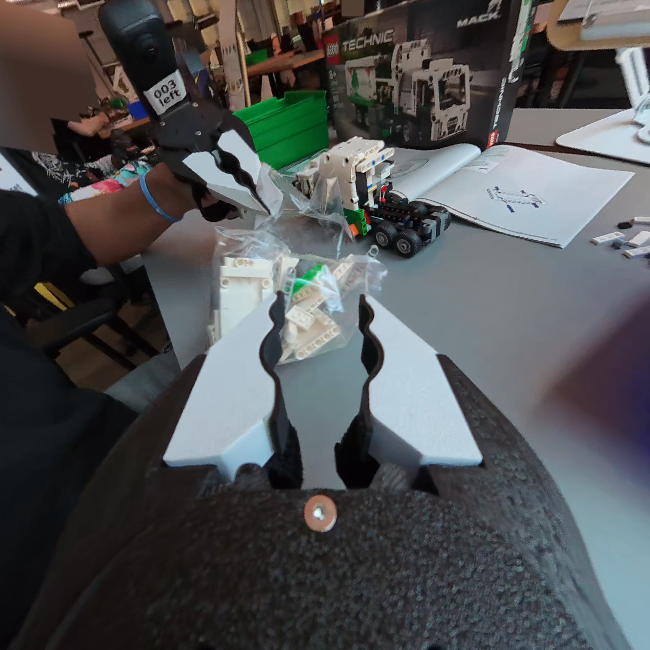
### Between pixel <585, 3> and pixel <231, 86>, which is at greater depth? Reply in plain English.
Pixel <231, 86> is the farther one.

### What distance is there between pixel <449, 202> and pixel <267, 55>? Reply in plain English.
The distance is about 5.313 m.

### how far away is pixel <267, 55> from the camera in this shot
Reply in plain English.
About 3.968 m from the camera.

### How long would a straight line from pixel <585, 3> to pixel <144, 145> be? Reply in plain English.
Around 2.904 m.

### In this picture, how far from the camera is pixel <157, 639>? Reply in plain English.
Close to 0.037 m.

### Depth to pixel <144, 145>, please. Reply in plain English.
Approximately 2.281 m.

